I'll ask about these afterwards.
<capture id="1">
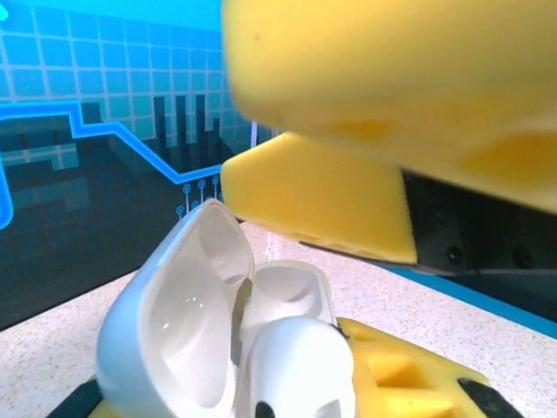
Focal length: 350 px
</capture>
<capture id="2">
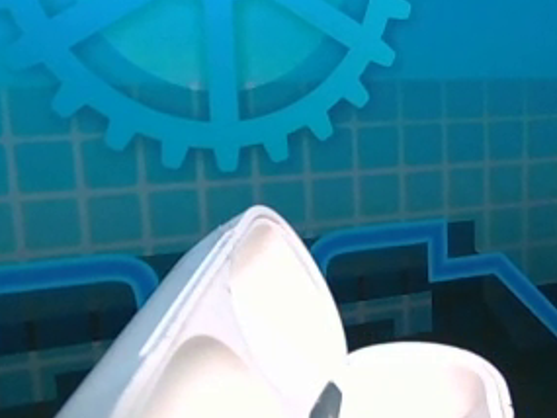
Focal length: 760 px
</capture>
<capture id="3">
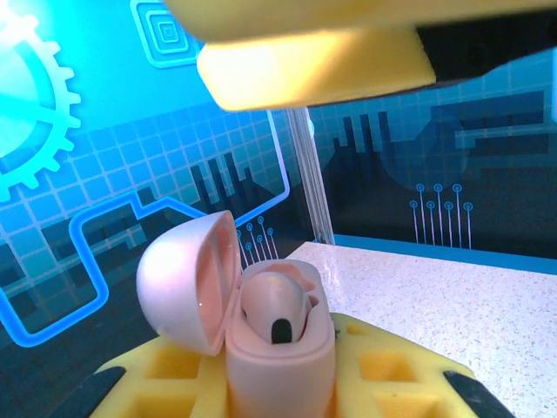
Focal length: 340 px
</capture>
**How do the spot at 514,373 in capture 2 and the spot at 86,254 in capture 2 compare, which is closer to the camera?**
The spot at 86,254 in capture 2

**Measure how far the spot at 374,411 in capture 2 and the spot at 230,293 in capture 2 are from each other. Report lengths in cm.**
Around 2.1 centimetres

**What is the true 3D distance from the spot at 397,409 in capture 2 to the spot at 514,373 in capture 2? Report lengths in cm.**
Around 58.2 centimetres

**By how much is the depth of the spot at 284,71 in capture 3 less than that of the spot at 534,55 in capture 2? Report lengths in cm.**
50.8 centimetres

